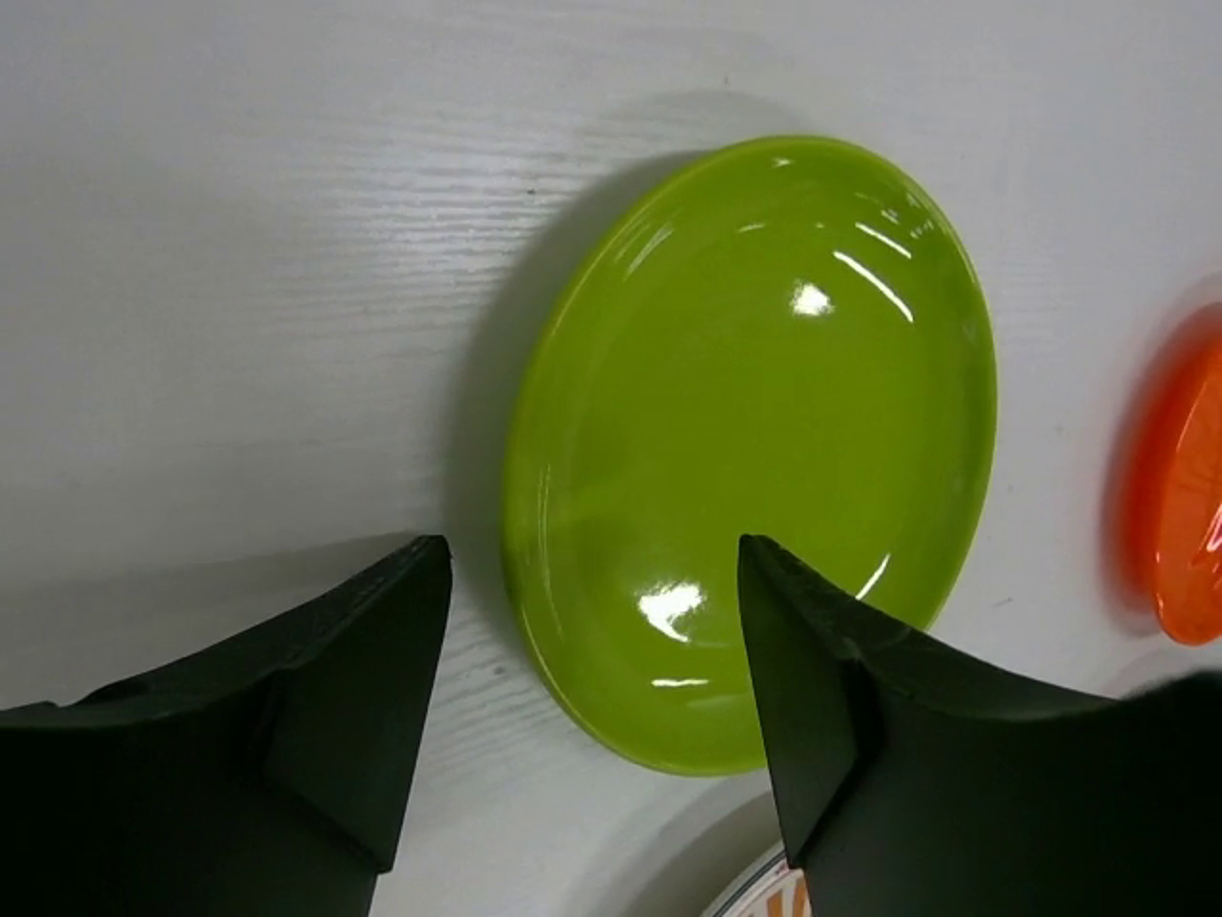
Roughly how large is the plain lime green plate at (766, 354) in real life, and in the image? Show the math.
Real span ≈ 14.7 cm
Edge pixels: (646, 762), (851, 148)
Span in the image = sqrt((851 - 646)^2 + (762 - 148)^2) = 647 px
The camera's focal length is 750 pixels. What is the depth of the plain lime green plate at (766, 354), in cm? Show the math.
Distance = focal length * real span / span in the image = 750 * 14.7 / 647 = 17.0 cm
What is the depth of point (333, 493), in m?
0.137
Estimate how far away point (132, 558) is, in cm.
12.3
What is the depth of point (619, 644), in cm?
17.4
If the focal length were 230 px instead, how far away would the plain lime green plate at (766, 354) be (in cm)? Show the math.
Distance = focal length * real span / span in the image = 230 * 14.7 / 647 = 5.2 cm
